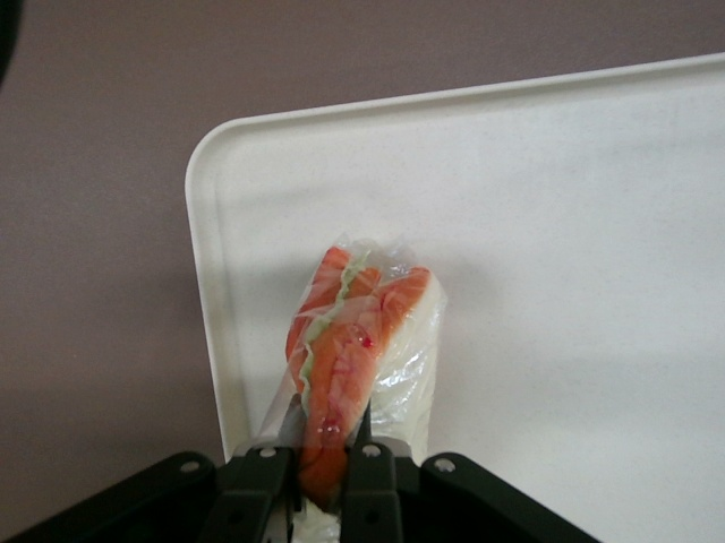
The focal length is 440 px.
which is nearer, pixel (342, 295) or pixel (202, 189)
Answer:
Pixel (342, 295).
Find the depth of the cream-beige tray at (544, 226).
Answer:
0.209 m.
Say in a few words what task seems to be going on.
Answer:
Picking or placing a wrapped sandwich on a tray
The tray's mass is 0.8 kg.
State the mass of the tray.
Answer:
0.8 kg
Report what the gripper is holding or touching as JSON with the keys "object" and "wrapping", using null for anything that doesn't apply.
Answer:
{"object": "sandwich", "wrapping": "clear plastic"}
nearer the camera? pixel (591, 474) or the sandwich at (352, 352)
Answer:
The sandwich at (352, 352).
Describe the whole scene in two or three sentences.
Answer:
A black gripper reaches in from the bottom edge and has its fingers around a sandwich-like item in clear plastic, with orange-red and white parts and a thin pale green layer. Beneath it is a cream-white tray with rounded corners and a raised rim. The tray rests on a plain brownish surface.
